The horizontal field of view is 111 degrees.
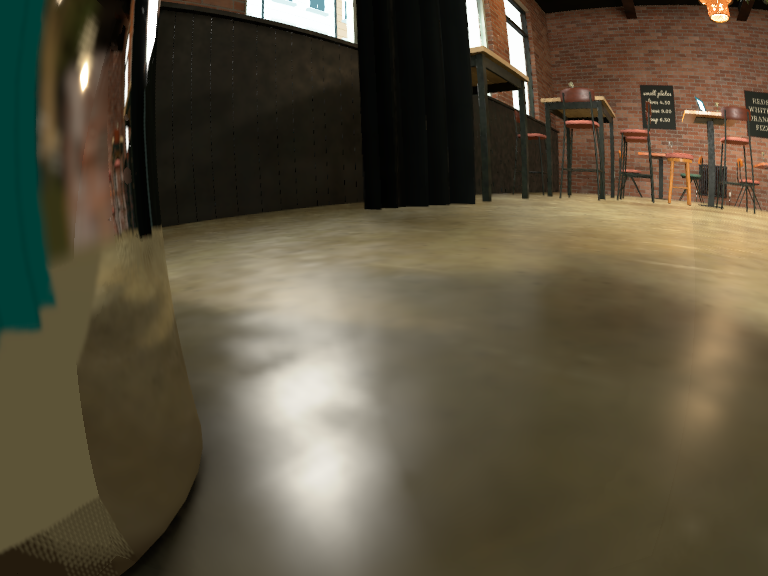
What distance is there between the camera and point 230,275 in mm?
529

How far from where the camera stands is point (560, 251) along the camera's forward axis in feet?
2.00

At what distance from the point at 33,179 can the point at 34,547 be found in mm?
94

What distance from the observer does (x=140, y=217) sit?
0.11 metres

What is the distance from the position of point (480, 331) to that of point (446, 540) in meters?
0.19

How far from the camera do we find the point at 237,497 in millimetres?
128

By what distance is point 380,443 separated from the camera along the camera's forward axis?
0.16 metres

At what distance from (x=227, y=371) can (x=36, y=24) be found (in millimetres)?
217

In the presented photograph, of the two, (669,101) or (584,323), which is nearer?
(584,323)

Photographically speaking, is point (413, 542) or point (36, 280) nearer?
point (36, 280)

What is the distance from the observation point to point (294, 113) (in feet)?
7.93

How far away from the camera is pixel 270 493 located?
13.2cm

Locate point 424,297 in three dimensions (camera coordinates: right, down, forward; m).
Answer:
(0.039, 0.009, 0.383)

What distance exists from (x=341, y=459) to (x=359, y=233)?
2.661 ft

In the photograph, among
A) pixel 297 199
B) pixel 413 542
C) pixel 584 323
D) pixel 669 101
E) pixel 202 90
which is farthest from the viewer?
pixel 669 101

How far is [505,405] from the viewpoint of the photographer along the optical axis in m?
0.19

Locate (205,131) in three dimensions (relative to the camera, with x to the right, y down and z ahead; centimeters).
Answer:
(-100.7, -88.3, 195.9)

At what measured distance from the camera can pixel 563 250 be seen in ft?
2.03

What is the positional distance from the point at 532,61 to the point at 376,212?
6447 millimetres

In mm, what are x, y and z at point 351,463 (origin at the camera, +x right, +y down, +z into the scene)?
(-13, 72, 150)

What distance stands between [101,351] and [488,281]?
0.40 metres

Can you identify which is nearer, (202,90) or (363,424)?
(363,424)

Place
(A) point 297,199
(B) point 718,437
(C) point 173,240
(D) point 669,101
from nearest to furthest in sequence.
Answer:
(B) point 718,437, (C) point 173,240, (A) point 297,199, (D) point 669,101
